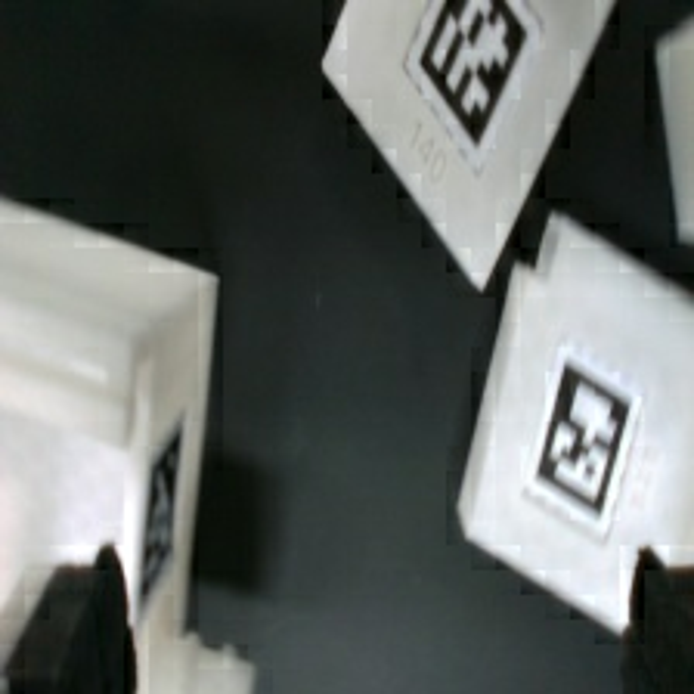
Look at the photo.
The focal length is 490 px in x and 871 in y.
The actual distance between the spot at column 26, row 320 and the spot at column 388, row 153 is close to 83mm.
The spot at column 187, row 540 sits 147mm from the camera.
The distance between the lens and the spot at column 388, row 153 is 128mm.
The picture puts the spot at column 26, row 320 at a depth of 88mm.
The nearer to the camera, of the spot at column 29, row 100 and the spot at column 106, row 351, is the spot at column 106, row 351.
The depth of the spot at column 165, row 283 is 130mm.
